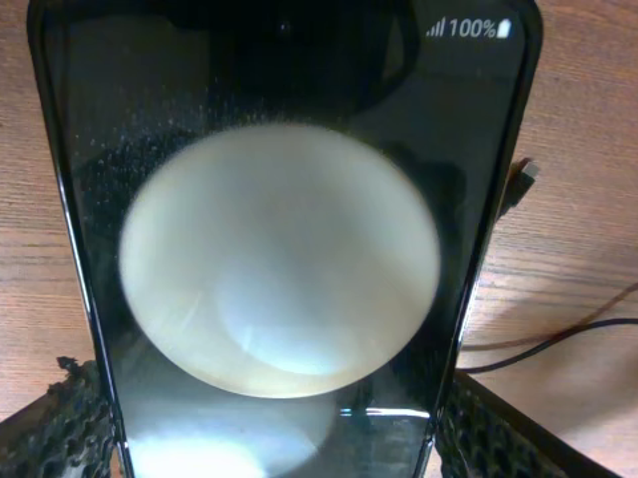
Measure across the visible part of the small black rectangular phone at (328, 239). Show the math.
Real span ≈ 7.4 cm
Edge pixels: (71, 239), (487, 239)
Apparent span = 487 − 71 = 416 px
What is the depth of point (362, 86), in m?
0.066
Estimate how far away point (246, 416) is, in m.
0.094
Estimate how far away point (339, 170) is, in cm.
7.1
